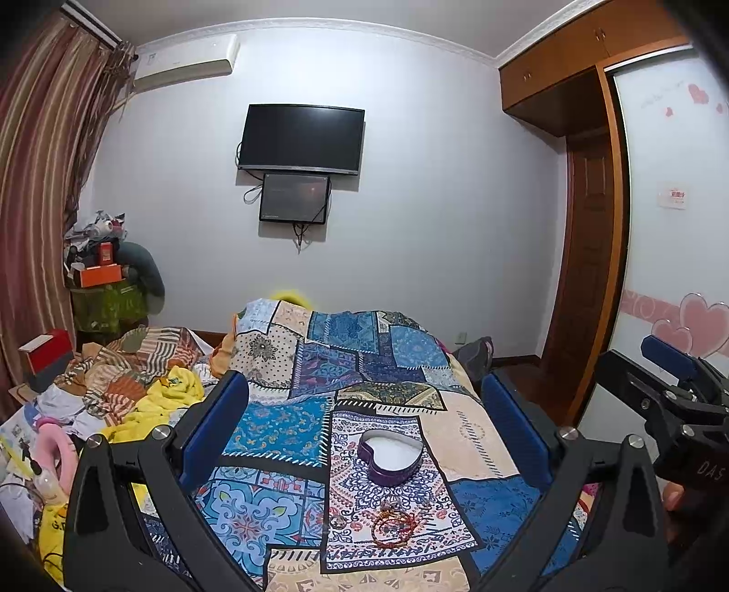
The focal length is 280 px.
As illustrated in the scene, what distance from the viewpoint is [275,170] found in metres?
1.493

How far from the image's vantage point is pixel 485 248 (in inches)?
73.27

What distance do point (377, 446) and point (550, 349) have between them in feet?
7.188

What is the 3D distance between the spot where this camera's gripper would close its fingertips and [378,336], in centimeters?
90.8

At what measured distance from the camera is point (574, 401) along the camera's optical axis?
1.039m

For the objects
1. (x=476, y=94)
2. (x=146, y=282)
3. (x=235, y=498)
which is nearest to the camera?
(x=235, y=498)

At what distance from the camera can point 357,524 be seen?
25.9 centimetres

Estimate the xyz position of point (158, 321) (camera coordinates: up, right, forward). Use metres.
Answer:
(-0.198, -1.465, 1.586)

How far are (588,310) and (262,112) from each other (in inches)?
100.88

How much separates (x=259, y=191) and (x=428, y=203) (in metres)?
1.075

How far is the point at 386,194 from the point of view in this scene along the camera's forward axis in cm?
167.8

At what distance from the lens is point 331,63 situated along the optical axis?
4.656 feet

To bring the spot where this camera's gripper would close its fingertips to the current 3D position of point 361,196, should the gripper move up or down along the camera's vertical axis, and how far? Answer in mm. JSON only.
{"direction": "up", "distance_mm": 628}

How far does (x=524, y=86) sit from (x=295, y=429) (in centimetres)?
228.1

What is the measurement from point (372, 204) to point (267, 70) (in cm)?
122.7

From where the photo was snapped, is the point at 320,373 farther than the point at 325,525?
Yes

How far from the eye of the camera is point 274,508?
26.4 centimetres

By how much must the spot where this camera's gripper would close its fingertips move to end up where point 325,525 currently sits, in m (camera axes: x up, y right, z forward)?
(-0.253, -0.050, 0.125)

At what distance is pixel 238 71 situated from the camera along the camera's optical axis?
1.324 m

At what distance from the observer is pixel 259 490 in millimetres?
280

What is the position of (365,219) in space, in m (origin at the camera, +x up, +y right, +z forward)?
(0.458, 0.001, 1.693)

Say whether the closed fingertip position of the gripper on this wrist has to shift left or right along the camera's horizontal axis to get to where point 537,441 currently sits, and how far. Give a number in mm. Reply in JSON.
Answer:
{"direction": "right", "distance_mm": 53}

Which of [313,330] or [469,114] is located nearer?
[313,330]

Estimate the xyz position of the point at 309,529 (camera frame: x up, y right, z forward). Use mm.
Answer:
(-288, -68, 246)

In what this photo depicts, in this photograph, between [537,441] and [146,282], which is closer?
[537,441]

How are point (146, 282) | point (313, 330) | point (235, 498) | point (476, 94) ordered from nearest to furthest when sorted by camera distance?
point (235, 498), point (313, 330), point (146, 282), point (476, 94)

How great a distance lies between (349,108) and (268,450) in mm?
1766
